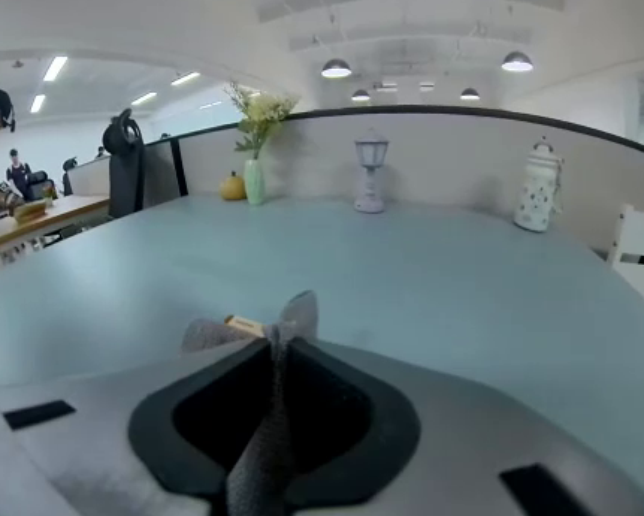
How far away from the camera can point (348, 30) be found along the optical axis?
3237 mm

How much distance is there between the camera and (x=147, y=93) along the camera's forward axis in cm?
346.8

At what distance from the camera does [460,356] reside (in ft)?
0.609

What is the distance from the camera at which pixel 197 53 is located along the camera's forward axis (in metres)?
2.074

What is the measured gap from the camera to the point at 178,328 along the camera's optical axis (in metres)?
0.205

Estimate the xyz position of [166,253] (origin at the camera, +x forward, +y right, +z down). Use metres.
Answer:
(0.344, -0.274, -0.001)

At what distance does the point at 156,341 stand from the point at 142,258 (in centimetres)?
22.5

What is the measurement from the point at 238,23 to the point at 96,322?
15.285 ft

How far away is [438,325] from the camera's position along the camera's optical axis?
0.221 m

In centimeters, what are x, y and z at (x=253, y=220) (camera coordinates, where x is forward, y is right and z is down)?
(49.1, -15.6, -8.3)

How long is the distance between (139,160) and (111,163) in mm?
415

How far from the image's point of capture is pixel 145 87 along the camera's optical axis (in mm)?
3212

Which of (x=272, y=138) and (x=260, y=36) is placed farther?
(x=260, y=36)

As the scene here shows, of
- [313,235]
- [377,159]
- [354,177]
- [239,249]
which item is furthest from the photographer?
[354,177]

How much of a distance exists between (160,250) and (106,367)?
0.264 m

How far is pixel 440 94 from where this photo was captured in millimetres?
4371

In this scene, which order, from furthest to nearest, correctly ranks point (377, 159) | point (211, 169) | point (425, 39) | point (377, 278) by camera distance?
point (425, 39)
point (211, 169)
point (377, 159)
point (377, 278)

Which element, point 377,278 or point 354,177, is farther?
point 354,177

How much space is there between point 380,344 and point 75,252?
61.3cm

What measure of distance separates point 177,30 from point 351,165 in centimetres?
339.7

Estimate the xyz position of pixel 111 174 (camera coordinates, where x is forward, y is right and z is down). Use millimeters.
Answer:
(772, -1032, -388)

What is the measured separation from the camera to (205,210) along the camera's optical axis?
1.886 feet

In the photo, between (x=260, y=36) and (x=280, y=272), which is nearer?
(x=280, y=272)
